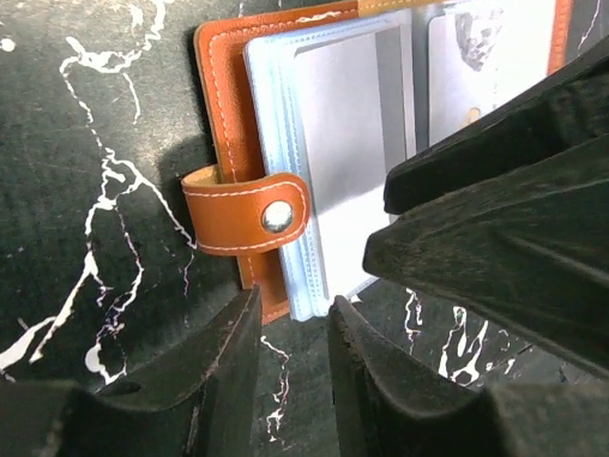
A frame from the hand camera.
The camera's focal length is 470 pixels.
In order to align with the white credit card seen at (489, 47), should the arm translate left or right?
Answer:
Easy: right.
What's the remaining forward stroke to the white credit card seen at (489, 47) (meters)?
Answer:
Looks like 0.099 m.
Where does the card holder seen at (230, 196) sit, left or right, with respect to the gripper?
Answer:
Hmm, left.
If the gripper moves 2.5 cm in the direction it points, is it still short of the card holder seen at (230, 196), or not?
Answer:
No
